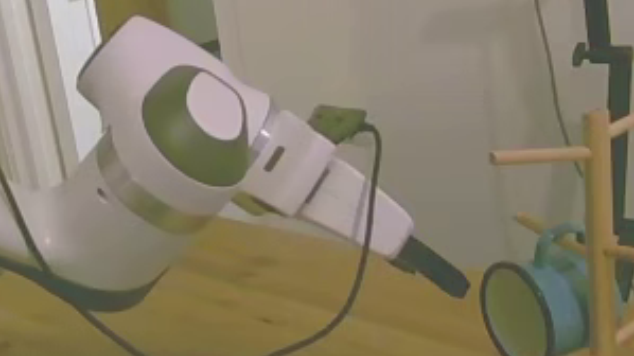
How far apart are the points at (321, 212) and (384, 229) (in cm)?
4.8
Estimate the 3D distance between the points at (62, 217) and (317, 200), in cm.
17.8
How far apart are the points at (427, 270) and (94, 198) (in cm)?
27.4
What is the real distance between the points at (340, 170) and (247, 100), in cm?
9.3
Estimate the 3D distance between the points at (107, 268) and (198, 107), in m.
0.13
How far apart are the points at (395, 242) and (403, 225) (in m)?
0.01
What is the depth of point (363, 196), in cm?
59.9
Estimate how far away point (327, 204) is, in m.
0.60
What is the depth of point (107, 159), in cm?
54.6
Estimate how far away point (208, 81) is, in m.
0.58
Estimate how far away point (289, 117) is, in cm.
64.0
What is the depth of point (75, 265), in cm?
56.4
